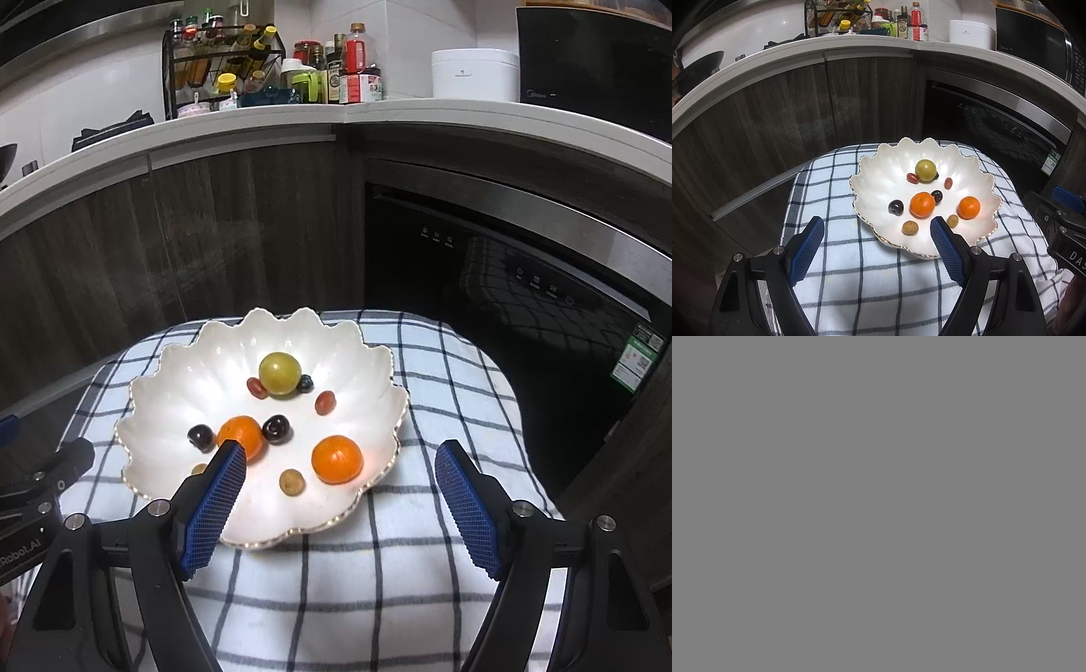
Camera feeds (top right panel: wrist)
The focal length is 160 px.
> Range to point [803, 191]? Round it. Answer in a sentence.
Point [803, 191] lies at roughly 34 cm from the camera.
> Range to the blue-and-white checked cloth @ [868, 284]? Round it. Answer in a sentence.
The blue-and-white checked cloth @ [868, 284] lies at roughly 20 cm from the camera.
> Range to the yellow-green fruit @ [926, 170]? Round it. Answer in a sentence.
The yellow-green fruit @ [926, 170] lies at roughly 32 cm from the camera.
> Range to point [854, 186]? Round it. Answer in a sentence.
Point [854, 186] lies at roughly 27 cm from the camera.
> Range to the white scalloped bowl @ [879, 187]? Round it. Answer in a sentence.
The white scalloped bowl @ [879, 187] lies at roughly 33 cm from the camera.
